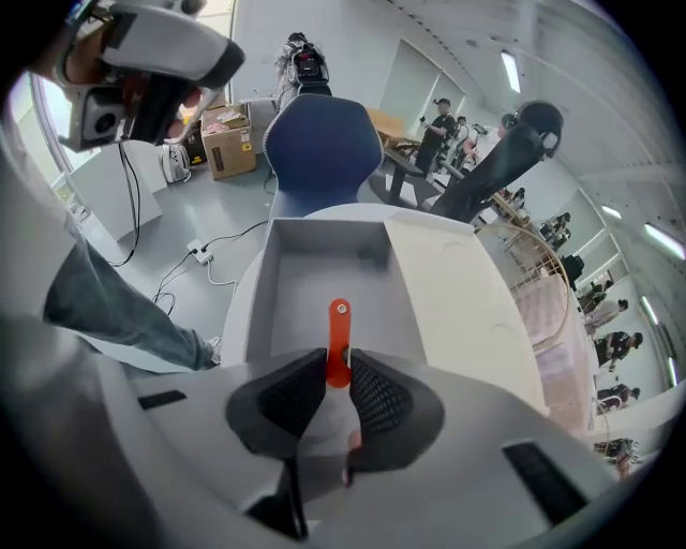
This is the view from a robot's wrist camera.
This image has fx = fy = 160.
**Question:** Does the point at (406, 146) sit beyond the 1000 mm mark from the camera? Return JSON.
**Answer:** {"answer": true}

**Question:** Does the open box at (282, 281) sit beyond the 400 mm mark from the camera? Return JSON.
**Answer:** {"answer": false}

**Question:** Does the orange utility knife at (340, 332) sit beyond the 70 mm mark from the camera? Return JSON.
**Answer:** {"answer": true}

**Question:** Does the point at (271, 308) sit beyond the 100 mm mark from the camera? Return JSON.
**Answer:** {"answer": true}

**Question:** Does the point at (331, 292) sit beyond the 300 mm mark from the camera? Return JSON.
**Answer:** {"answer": false}

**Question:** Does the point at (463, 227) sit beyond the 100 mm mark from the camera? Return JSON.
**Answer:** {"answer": true}

